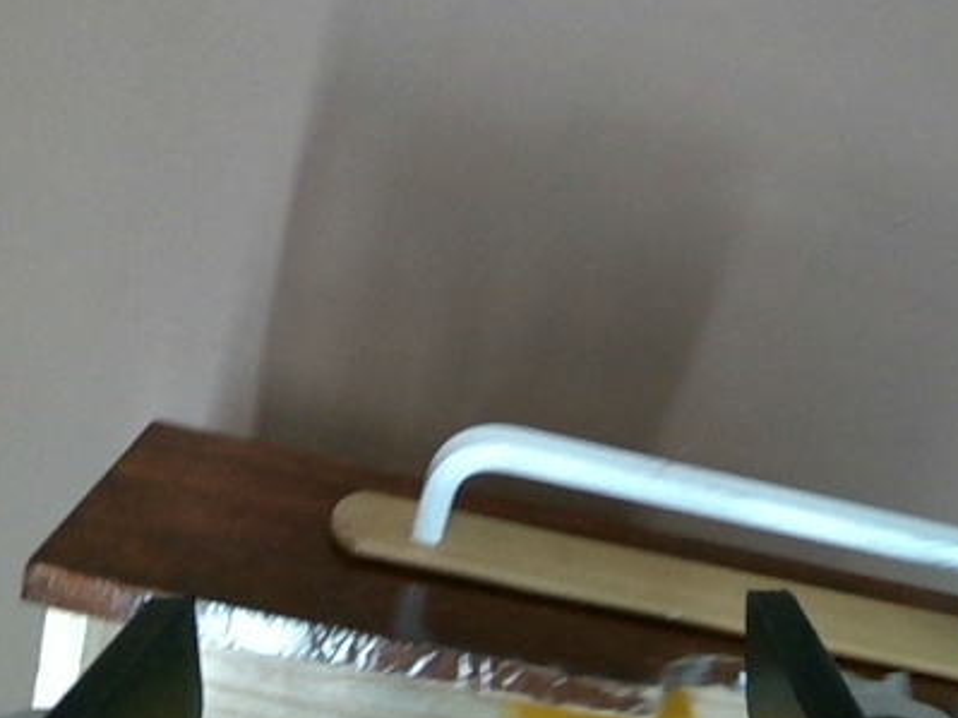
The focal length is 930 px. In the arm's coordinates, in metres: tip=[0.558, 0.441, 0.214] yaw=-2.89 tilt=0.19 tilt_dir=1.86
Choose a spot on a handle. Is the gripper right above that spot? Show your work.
Handle: at (510, 450)
Spot straight below the gripper: (484, 438)
Gap right in the image ≈ 0.005 m
Gap up in the image ≈ -0.003 m
Image right, in the arm's axes = (cos(yaw), sin(yaw)) = (cos(-2.89), sin(-2.89)) = (-0.969, -0.249)
Image up, in the arm's axes = (-sin(yaw), cos(yaw)) = (0.249, -0.969)
Move = gap right × image right + gap up × image up = 0.005 × (-0.969, -0.249) + (-0.003) × (0.249, -0.969) = (-0.006, 0.002) m
New position = tip + move = (0.558, 0.441) + (-0.006, 0.002) = (0.552, 0.443) m
Length of the move = √((-0.006)² + 0.002²) = 0.006 m
Lined up (within 0.02 m)? 0.006 < 0.02, so yes
